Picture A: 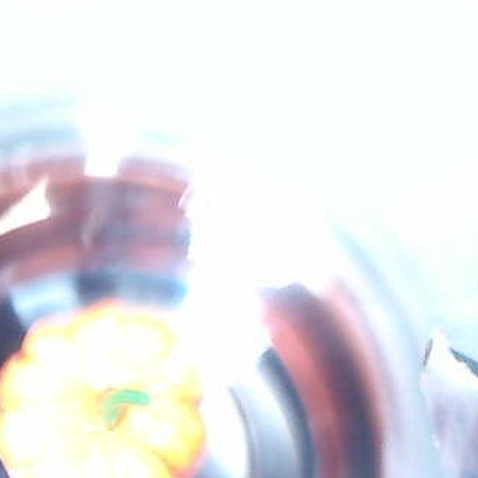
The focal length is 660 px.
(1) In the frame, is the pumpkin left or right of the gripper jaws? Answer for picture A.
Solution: left
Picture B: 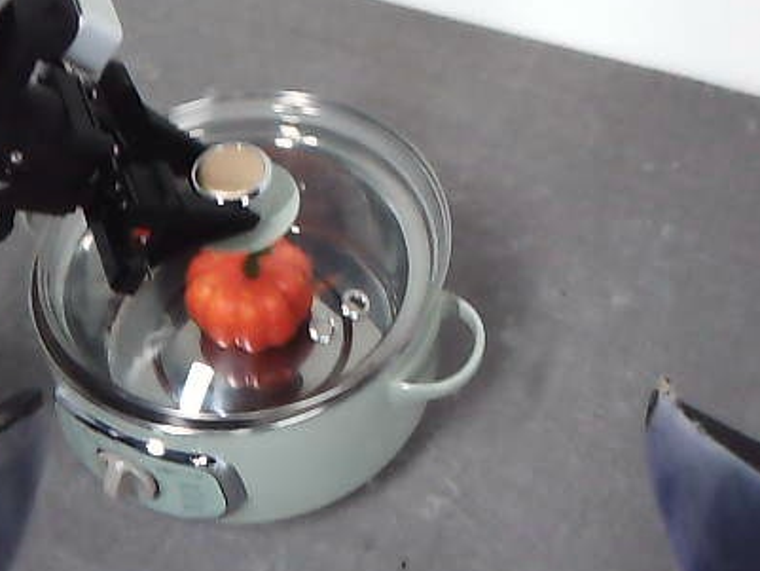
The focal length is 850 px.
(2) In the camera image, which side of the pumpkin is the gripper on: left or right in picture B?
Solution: right
